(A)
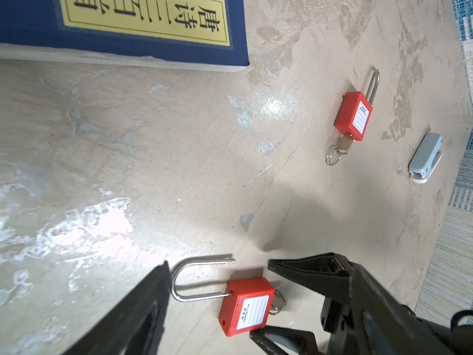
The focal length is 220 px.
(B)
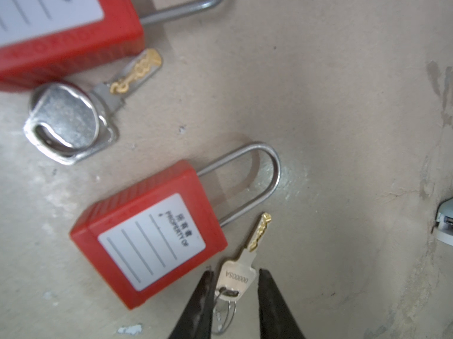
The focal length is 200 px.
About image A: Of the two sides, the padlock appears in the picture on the right.
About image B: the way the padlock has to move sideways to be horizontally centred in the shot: right.
